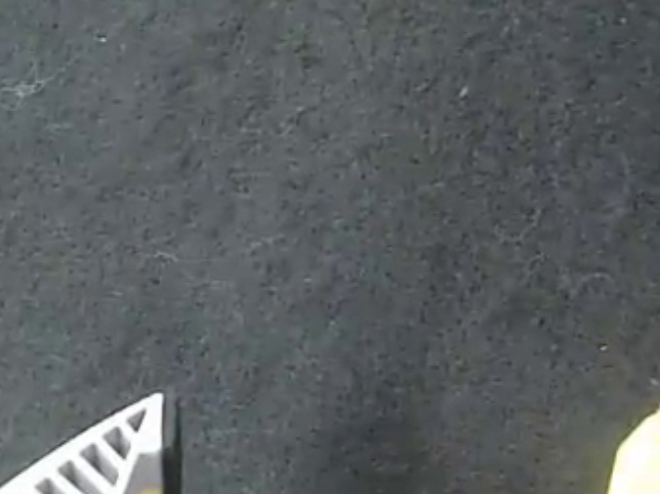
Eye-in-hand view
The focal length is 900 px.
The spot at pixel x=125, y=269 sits 17.8 cm from the camera.
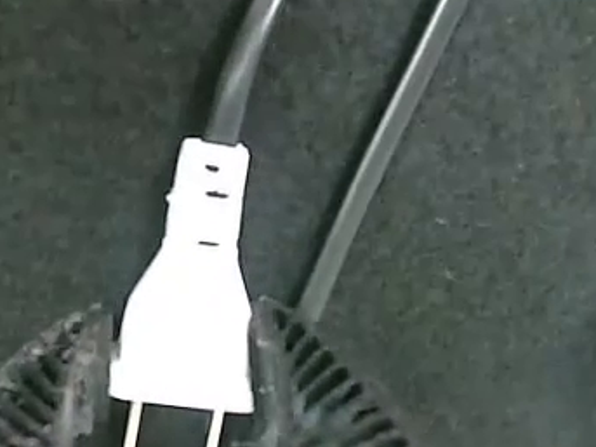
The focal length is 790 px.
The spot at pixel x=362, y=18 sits 12.5 cm from the camera.
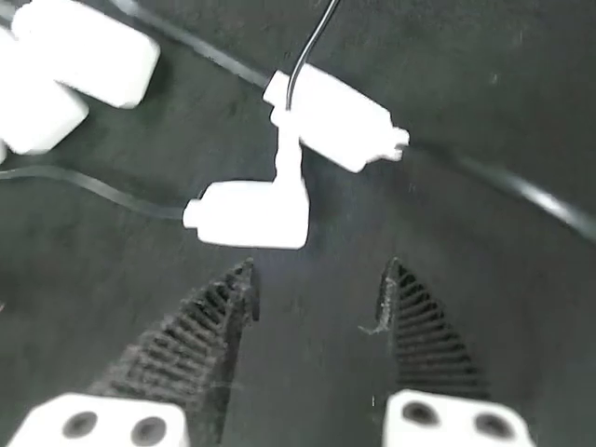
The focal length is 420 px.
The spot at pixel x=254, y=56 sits 20.1 cm from the camera.
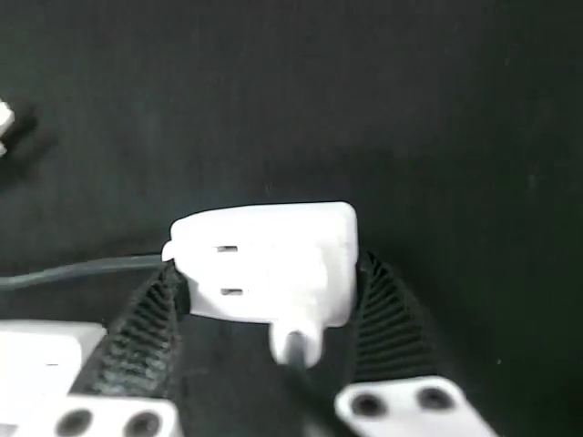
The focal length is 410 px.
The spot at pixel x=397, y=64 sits 15.6 cm from the camera.
